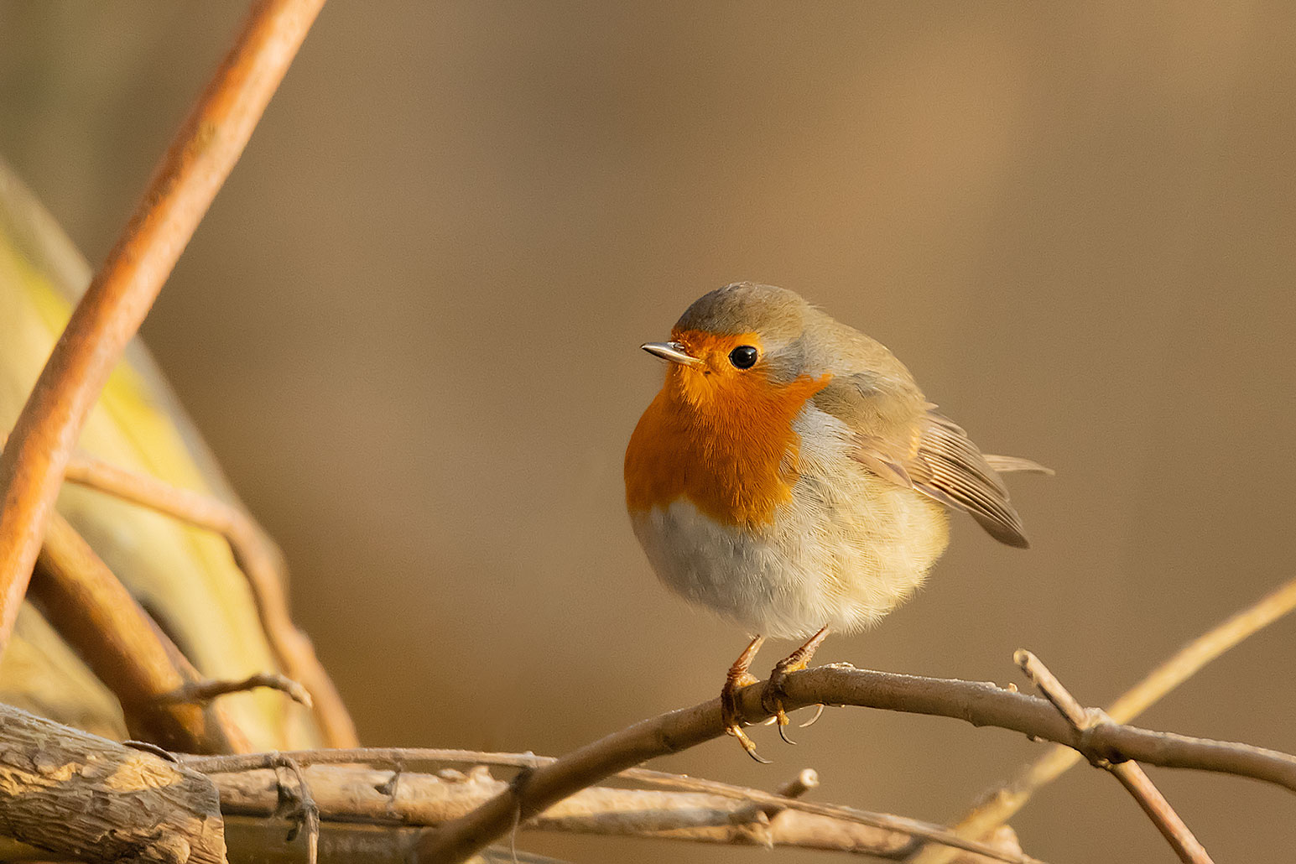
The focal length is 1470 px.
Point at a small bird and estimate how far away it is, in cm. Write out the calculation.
Pixel: (796, 477)
Edges: (691, 306), (882, 616)
Size in pixels = sqrt((882 - 691)^2 + (616 - 306)^2) = 364 px
Actual size ≈ 8.6 cm
Distance from the camera = focal length * actual size / size in pixels = 1470 * 8.6 / 364 = 34.7 cm
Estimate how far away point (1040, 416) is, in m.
0.47
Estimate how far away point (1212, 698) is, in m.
0.45
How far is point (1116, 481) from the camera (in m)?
0.47
